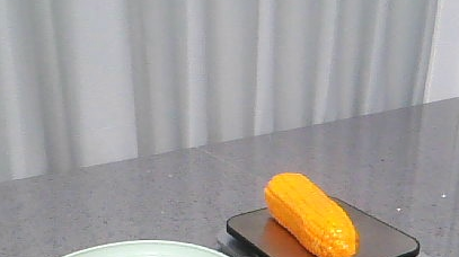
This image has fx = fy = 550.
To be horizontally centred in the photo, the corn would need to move left.
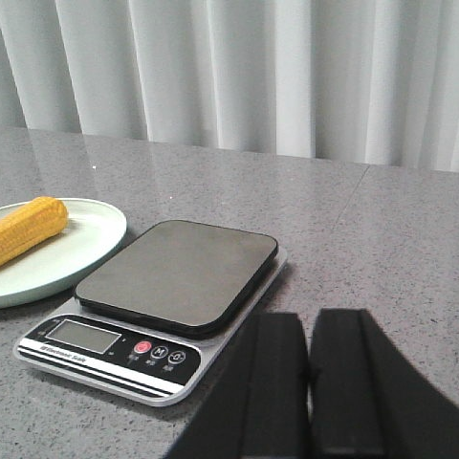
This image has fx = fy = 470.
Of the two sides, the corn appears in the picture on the left.
